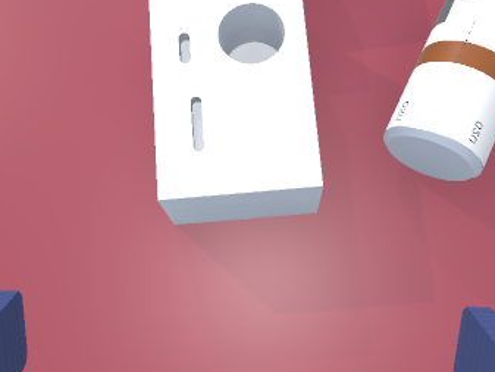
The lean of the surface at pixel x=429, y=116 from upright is 68°.
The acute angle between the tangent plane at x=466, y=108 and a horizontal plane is 10°.
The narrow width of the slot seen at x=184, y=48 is 7 millimeters.
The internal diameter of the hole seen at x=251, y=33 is 43 millimeters.
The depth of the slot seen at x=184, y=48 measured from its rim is 10 millimeters.
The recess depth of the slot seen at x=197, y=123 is 8 millimeters.
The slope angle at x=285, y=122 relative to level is 0°.
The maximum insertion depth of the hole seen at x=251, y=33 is 52 millimeters.
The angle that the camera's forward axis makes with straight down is 16°.
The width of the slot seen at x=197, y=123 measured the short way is 7 millimeters.
